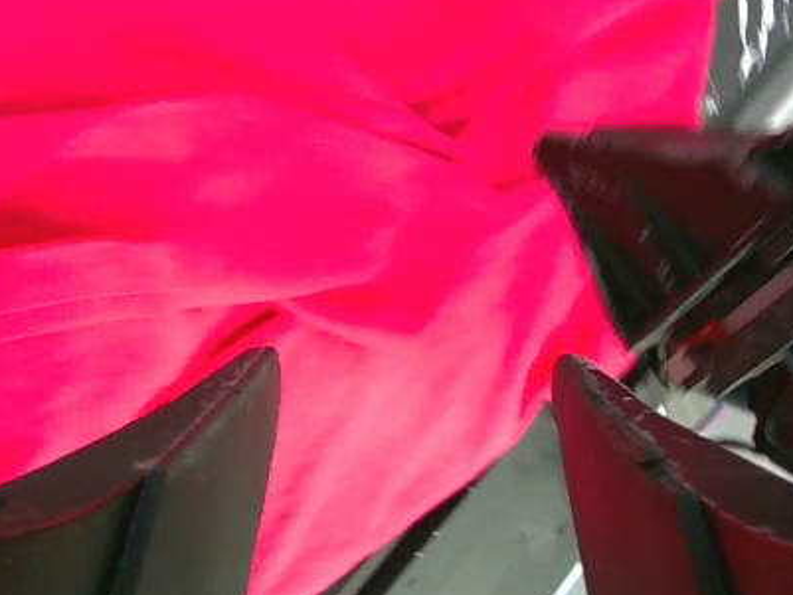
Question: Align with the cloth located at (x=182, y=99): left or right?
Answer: Easy: left.

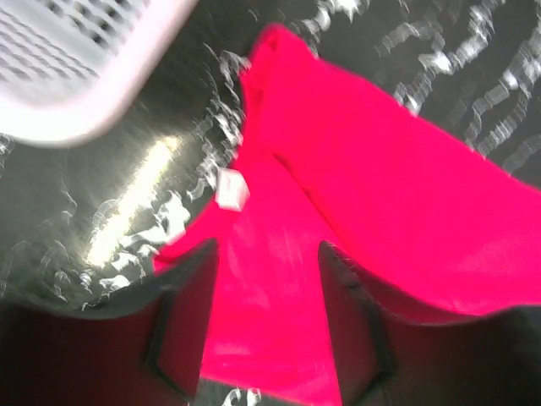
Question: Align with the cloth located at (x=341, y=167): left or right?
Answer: Easy: right.

